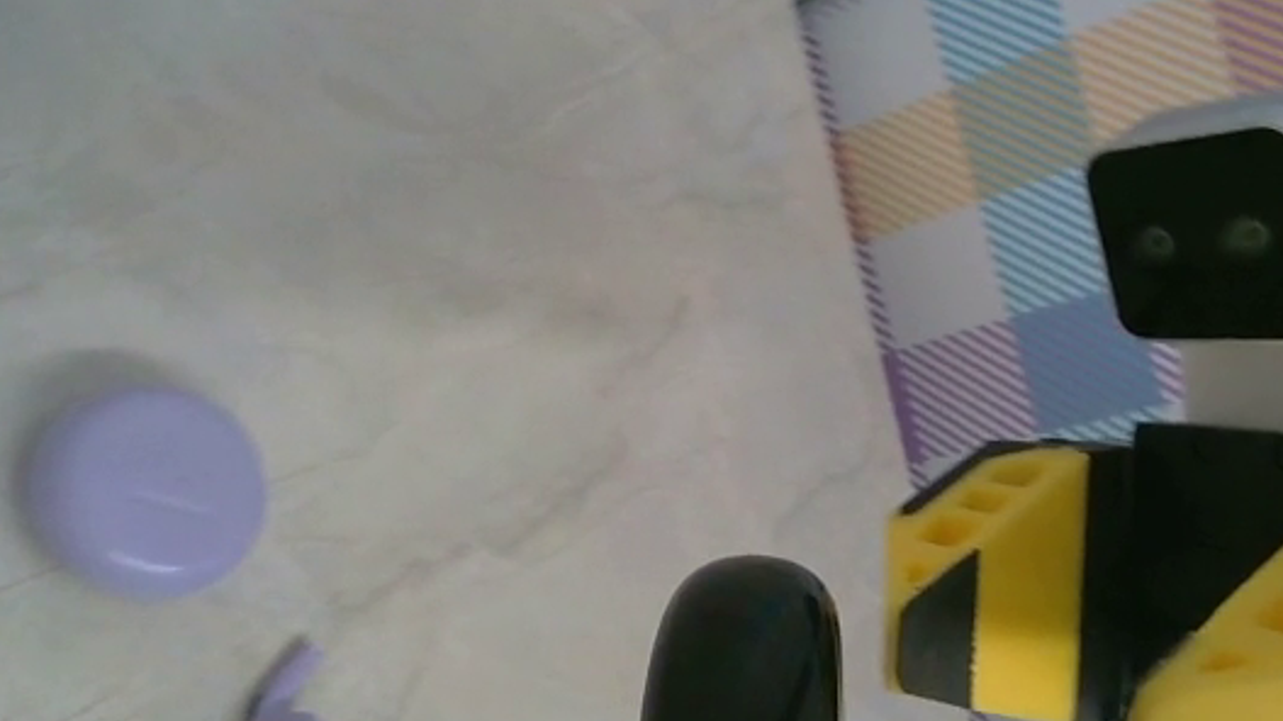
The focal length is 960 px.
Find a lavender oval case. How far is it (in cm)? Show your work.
Location: (144, 476)
Edge pixels: (147, 388), (147, 597)
Apparent span = 597 - 388 = 209 px
Physical span ≈ 4.7 cm
Distance = focal length · physical span / apparent span = 960 · 4.7 / 209 = 21.6 cm
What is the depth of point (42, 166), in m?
0.22
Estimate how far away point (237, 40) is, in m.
0.28
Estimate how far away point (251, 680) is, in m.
0.24
